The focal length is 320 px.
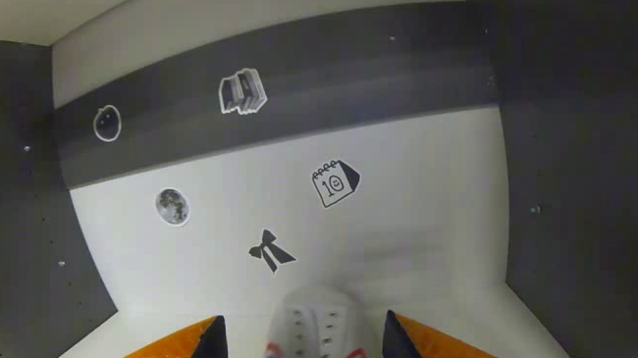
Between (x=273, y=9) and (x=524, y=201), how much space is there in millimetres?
302

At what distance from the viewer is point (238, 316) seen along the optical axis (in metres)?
0.309

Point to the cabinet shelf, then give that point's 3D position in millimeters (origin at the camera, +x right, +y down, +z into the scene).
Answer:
(144,332), at (-206, 206, 286)

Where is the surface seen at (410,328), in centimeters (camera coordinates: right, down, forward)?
(4.3, 7.7, 12.4)

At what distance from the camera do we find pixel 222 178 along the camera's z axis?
0.281m

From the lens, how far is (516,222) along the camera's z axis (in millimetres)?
251

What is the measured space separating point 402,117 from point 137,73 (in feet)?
0.888

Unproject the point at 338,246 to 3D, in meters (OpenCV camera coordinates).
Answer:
(0.018, 0.072, 0.283)

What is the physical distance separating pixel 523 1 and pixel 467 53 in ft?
0.318

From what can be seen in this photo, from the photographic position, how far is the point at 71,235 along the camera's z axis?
29.6cm

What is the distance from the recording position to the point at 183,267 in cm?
30.3

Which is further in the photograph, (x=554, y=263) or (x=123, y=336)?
(x=123, y=336)

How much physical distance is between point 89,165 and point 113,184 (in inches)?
1.83

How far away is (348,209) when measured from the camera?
10.88 inches

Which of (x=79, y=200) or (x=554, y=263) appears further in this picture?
(x=79, y=200)

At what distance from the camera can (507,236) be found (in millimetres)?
270

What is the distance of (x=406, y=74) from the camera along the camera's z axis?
25.1 cm

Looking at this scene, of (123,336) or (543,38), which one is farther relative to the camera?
(123,336)
